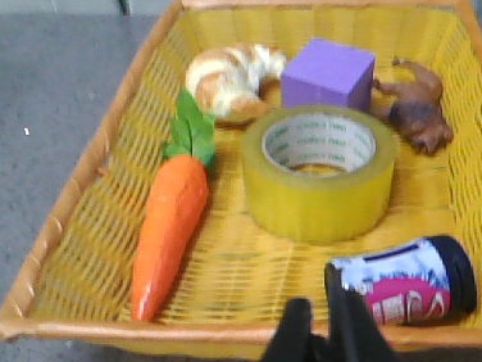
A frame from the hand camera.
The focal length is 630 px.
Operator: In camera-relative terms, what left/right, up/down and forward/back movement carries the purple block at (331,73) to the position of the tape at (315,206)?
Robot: 0.5 in left; 4.0 in down; 3.4 in back
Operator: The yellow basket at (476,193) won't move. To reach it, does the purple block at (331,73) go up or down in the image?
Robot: down
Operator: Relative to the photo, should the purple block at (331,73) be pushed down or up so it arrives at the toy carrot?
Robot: down
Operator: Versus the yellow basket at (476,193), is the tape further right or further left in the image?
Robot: left
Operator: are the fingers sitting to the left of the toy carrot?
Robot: no
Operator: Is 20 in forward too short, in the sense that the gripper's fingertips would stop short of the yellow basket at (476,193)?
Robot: no
